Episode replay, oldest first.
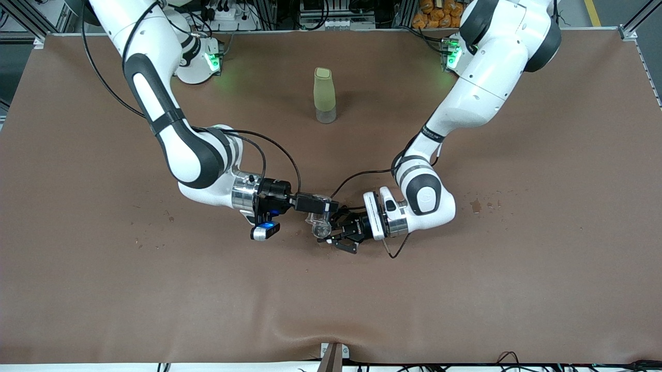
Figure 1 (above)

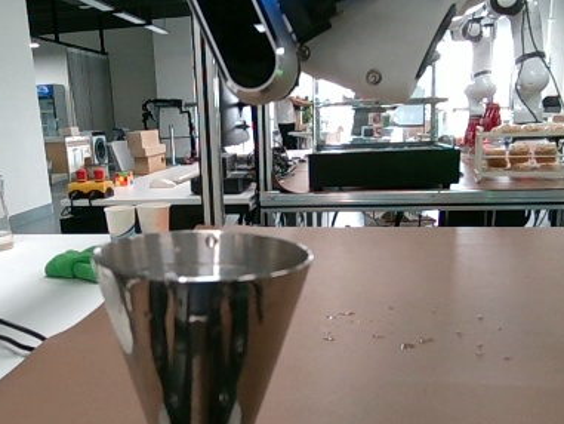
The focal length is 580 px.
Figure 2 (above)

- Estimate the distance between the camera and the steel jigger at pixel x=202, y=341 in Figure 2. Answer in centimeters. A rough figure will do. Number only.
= 11
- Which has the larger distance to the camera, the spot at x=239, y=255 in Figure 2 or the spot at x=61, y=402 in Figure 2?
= spot at x=61, y=402 in Figure 2
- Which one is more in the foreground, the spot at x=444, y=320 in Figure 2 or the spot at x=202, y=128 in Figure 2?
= spot at x=444, y=320 in Figure 2
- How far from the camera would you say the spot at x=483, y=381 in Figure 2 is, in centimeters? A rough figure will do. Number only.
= 55
